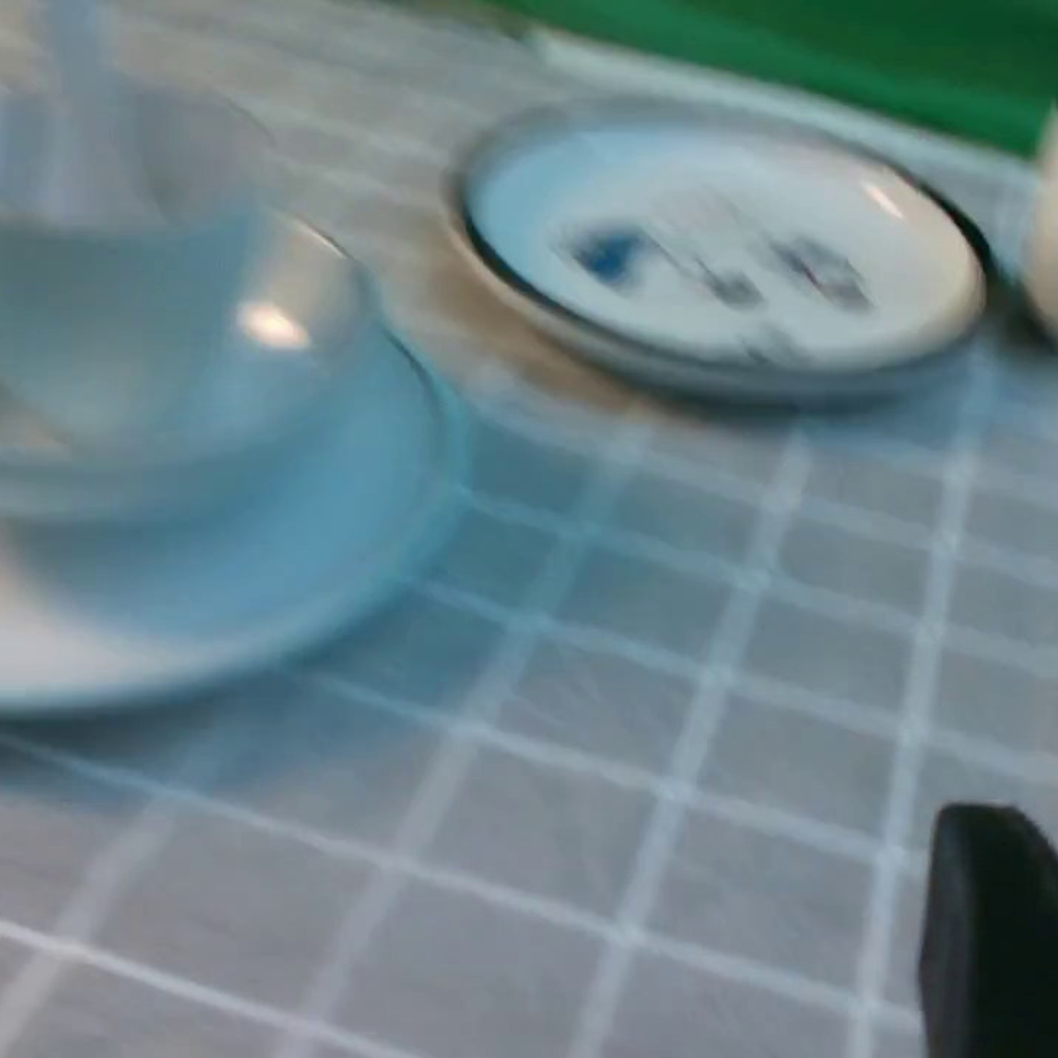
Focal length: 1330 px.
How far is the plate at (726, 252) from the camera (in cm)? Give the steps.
Real size ≈ 17.7 cm
Edges: (449, 204), (985, 303)
Apparent size = √((985 − 449)² + (303 − 204)²) = 545 px
Distance = focal length × real size / apparent size = 1330 × 17.7 / 545 = 43.2 cm
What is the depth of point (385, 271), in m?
0.43
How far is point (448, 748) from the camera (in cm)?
29.0
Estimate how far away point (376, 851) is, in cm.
26.7
